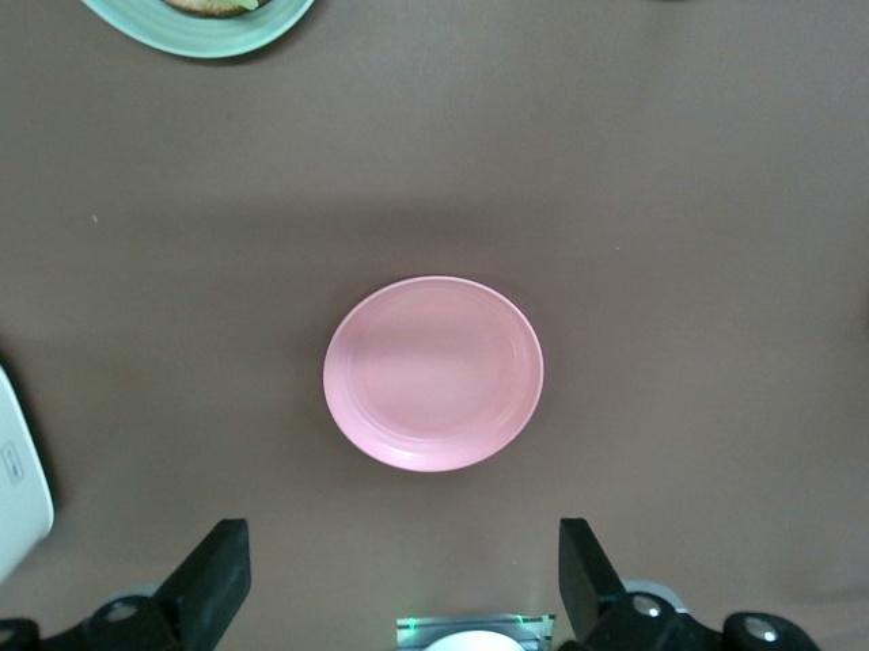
Input: Looking at this image, would you say the blue plate at [164, 27] sits to the right of the gripper?
Output: no
Input: In this image, would the pink plate at [432, 373] be right or left of the blue plate at [164, 27]?
Output: right
Input: Moving the pink plate at [432, 373] toward the blue plate at [164, 27]: up or down, as seen in the picture?
Output: up
